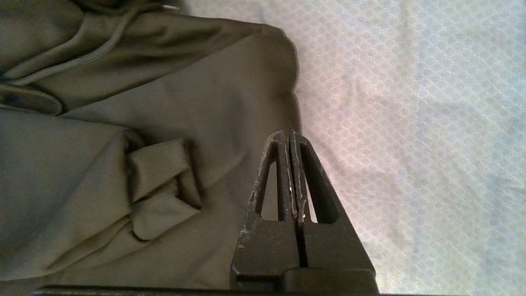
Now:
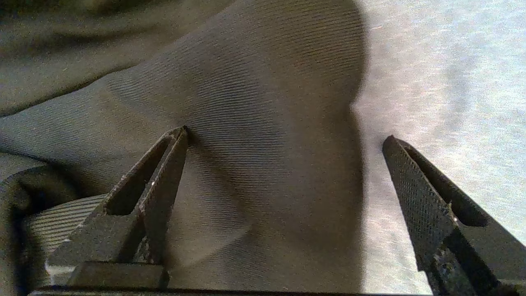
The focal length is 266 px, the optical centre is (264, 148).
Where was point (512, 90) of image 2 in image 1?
[373, 85]
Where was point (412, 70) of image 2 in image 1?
[325, 75]
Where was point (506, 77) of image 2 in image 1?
[369, 79]
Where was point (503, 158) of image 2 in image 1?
[373, 120]
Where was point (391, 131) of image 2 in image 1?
[317, 108]
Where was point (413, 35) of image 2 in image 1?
[325, 58]
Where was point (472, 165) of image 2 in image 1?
[359, 125]
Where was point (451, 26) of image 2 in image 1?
[342, 54]
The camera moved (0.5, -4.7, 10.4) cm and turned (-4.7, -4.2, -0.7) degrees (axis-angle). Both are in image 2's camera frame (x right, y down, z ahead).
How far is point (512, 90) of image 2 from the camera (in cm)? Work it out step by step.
Match in image 1: (373, 85)
Lens distortion: small
Without the rotation = (373, 85) rotated by (4.7, 4.2, 0.7) degrees = (400, 60)
Parallax in x = 400 - 512 = -112 px
Pixels from centre = 400 - 264 = 136 px
Depth = (focal length · move right - pixels from centre · move ahead) / parallax = (266 · 0.5 - 136 · 10.4) / (-112) = (133 - 1414.4) / (-112) = -1281.4 / (-112) = 11.4 cm
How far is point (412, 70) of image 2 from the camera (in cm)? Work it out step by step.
Match in image 1: (325, 75)
Lens distortion: small
Without the rotation = (325, 75) rotated by (4.7, 4.2, 0.7) degrees = (349, 50)
Parallax in x = 349 - 412 = -63 px
Pixels from centre = 349 - 264 = 85 px
Depth = (focal length · move right - pixels from centre · move ahead) / parallax = (266 · 0.5 - 85 · 10.4) / (-63) = (133 - 884) / (-63) = -751 / (-63) = 11.9 cm
